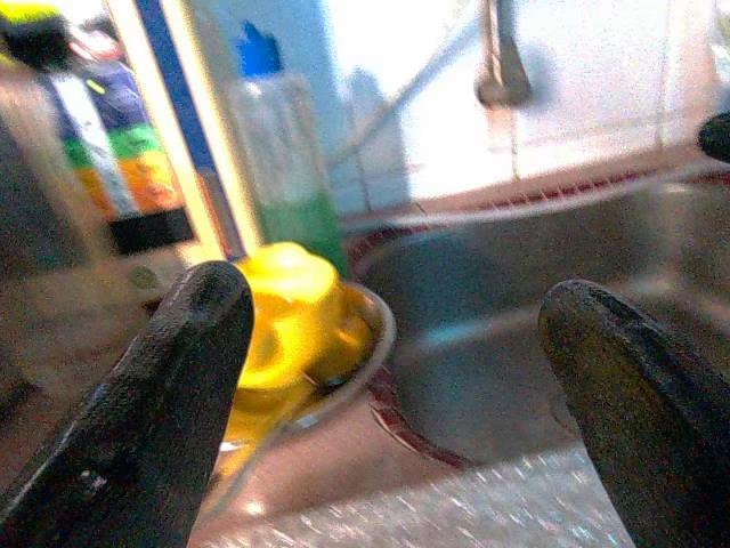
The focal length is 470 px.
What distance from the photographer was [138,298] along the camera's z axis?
37.3 centimetres

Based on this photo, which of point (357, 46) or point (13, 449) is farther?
point (357, 46)

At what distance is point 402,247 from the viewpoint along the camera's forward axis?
50.1cm

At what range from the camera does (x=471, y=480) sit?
0.196 metres

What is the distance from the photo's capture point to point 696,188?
494 millimetres

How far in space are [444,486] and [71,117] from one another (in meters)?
0.338

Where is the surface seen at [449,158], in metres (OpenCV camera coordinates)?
(0.097, -0.141, 0.566)

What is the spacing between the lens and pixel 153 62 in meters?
0.314

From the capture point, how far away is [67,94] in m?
0.315

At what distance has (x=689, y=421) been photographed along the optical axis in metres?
0.062

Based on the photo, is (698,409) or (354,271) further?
(354,271)

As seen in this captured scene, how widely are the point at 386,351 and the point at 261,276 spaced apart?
0.392 ft

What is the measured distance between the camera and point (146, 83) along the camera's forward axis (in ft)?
1.046

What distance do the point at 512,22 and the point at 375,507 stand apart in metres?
0.515

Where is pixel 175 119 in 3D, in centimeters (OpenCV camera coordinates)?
(-14.1, -11.1, 33.2)

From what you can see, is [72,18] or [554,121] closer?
[72,18]

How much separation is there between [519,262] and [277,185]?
30.5 cm

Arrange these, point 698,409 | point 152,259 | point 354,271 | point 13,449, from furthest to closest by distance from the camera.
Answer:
point 354,271
point 152,259
point 13,449
point 698,409

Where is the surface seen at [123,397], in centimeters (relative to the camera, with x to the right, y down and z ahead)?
(-3.3, 1.7, 6.2)

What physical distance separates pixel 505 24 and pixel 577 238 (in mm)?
252

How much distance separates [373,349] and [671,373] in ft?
0.739

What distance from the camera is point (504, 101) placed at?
0.494 metres

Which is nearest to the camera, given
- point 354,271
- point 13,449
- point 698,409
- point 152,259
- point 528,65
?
point 698,409
